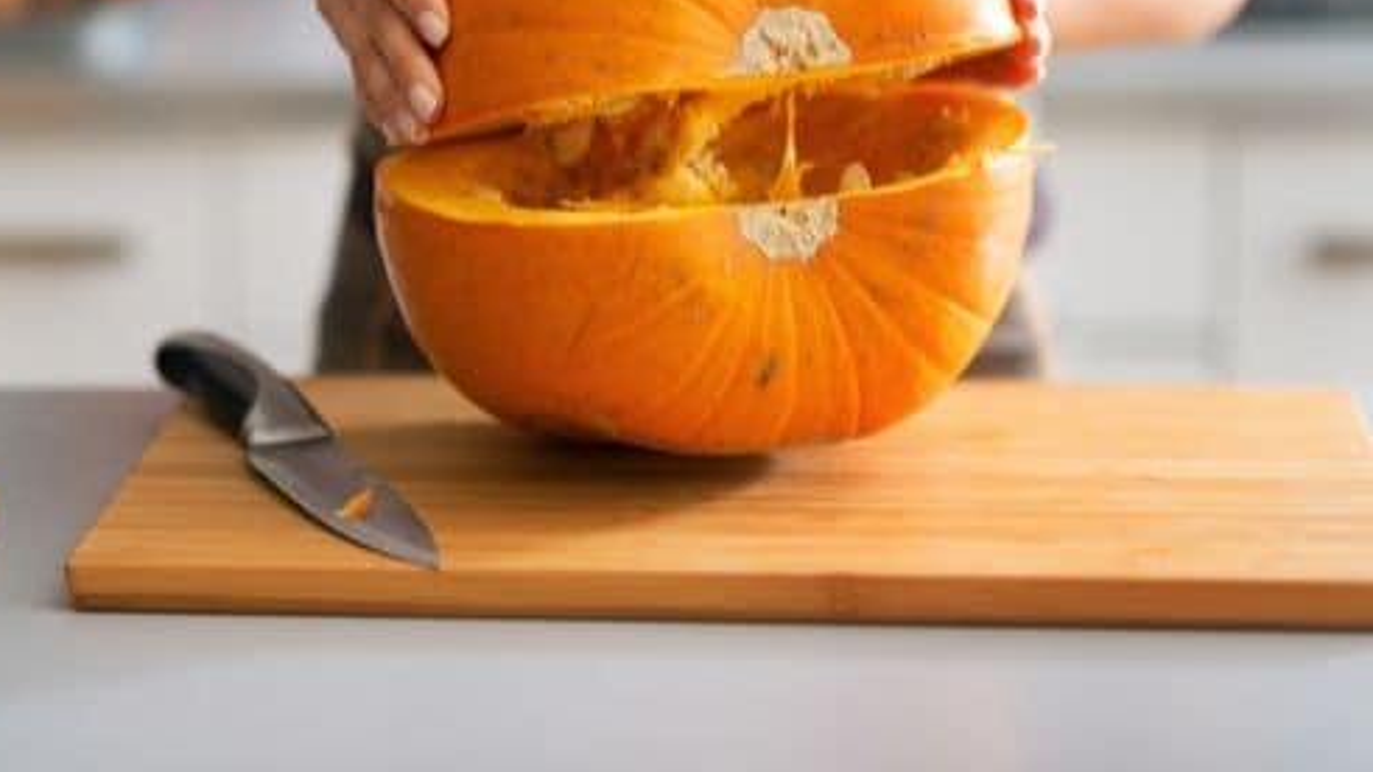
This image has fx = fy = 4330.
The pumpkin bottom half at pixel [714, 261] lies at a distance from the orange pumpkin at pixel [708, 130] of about 0.08 m.
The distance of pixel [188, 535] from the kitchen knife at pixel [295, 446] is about 0.11 m.
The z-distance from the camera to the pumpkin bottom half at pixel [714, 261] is 1.67 m.
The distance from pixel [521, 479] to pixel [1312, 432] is 0.33 m.
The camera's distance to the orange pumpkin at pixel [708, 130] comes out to 1.72 m.
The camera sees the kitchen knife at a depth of 1.77 m.
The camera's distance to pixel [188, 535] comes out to 1.68 m.
